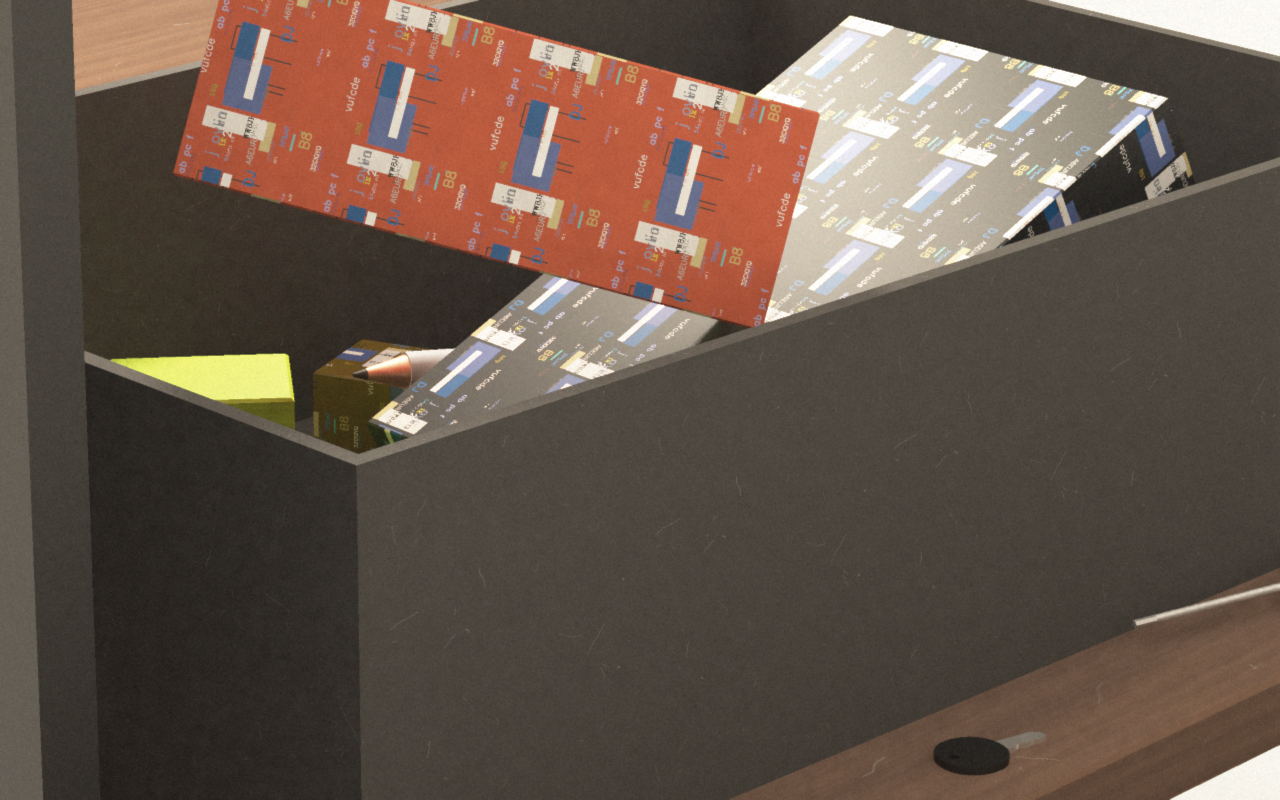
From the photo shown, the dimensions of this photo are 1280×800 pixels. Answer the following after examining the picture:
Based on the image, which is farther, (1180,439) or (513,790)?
(1180,439)

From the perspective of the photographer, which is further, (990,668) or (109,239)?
(109,239)

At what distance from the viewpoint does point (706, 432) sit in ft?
5.06

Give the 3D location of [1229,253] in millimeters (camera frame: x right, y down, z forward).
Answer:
(225, -56, 1733)

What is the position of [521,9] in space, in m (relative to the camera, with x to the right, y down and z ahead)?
(-0.052, -0.171, 1.988)

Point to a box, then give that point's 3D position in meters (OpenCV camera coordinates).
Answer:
(502,148), at (-0.049, -0.089, 1.609)

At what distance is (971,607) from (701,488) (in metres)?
0.17

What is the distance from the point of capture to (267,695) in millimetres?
1489

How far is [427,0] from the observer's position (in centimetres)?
263.5

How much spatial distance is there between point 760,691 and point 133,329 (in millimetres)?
396

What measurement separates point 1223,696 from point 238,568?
0.41m

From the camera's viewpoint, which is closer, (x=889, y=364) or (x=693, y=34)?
(x=889, y=364)

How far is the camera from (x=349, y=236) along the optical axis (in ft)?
6.39

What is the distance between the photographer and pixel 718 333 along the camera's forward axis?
69.62 inches

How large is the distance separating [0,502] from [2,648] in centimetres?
4.3

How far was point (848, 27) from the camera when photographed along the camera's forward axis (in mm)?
1917

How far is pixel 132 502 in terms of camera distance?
59.72 inches

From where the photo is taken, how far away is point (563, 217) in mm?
1612
